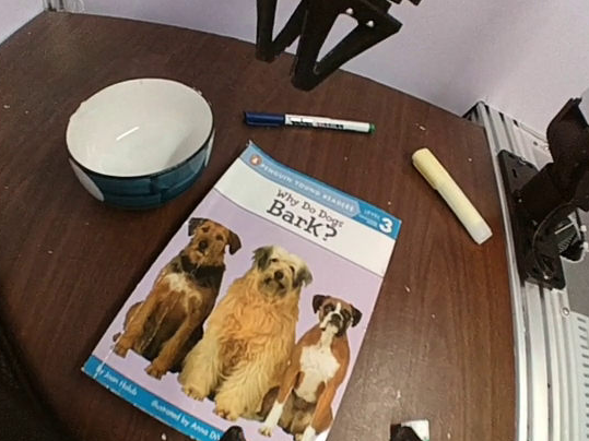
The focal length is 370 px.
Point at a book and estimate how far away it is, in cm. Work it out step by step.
Position in the image: (239, 331)
Opposite edges: (157, 257), (355, 359)
Span in pixels = sqrt((355 - 157)^2 + (359 - 257)^2) = 223 px
Actual span: about 15.2 cm
Distance from the camera = focal length * actual span / span in pixels = 370 * 15.2 / 223 = 25.2 cm
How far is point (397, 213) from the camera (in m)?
0.341
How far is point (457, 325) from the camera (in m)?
0.298
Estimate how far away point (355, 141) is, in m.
0.376
